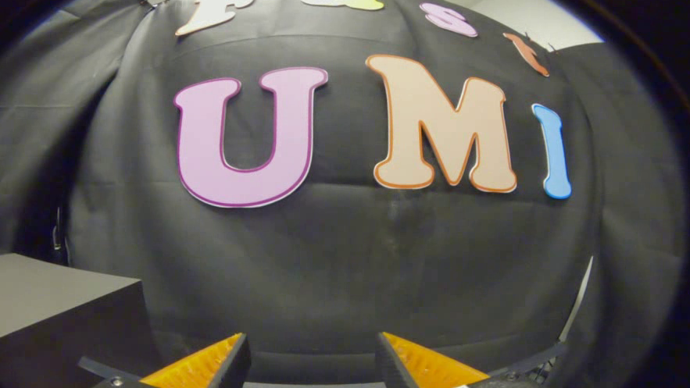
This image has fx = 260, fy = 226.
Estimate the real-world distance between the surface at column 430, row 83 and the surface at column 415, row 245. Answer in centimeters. 36.5
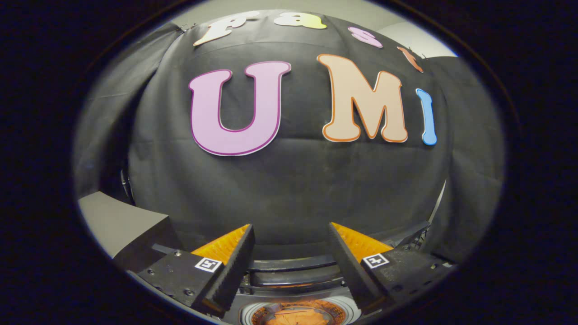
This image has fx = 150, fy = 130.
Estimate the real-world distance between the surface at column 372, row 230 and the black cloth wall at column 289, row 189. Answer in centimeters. 36.1
